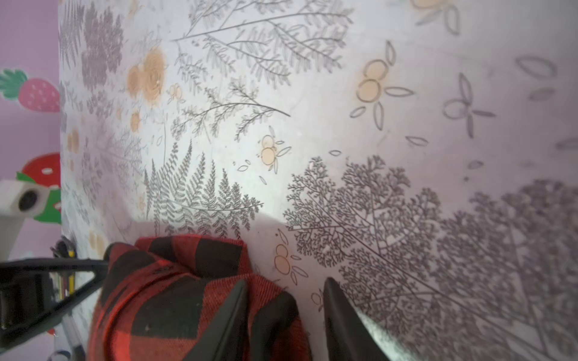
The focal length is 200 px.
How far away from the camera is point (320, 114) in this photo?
10.1 centimetres

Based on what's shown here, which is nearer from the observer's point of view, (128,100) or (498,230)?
(498,230)

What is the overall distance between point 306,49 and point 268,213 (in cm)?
8.6

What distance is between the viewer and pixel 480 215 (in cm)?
7.0

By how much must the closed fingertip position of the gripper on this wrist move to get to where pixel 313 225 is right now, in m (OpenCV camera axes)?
(0.015, -0.026, 0.012)

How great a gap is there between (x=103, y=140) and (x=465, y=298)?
0.38m

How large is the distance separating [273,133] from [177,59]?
116 millimetres

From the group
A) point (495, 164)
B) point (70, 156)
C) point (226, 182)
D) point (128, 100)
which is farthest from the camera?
point (70, 156)

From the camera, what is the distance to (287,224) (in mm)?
115

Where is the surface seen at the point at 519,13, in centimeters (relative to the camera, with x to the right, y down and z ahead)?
(7.3, -4.8, 6.3)

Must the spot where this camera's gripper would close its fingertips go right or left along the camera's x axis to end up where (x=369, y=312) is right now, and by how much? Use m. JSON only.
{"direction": "right", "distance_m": 0.039}

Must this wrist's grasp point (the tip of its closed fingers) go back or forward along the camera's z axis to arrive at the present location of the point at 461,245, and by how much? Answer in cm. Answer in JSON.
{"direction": "back", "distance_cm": 2.1}

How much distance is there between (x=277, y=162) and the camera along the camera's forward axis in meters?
0.12

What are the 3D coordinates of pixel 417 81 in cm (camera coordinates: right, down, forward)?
(5.1, -3.4, 7.8)

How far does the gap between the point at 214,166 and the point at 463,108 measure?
0.455 feet

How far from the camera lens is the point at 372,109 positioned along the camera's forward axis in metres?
0.09

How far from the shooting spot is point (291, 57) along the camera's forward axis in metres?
0.11

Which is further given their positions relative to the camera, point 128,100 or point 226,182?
point 128,100

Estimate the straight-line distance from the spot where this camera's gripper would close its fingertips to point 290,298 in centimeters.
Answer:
2.5

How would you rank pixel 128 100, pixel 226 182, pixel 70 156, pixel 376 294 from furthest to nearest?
pixel 70 156, pixel 128 100, pixel 226 182, pixel 376 294

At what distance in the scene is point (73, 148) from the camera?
35.3cm

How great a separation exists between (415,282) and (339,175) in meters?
0.05

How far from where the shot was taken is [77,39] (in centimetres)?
30.7

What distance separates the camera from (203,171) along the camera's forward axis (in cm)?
15.4

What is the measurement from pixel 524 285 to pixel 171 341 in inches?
5.70

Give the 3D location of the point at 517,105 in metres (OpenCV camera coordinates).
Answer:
(0.074, -0.021, 0.064)

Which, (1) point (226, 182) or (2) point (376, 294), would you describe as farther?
(1) point (226, 182)
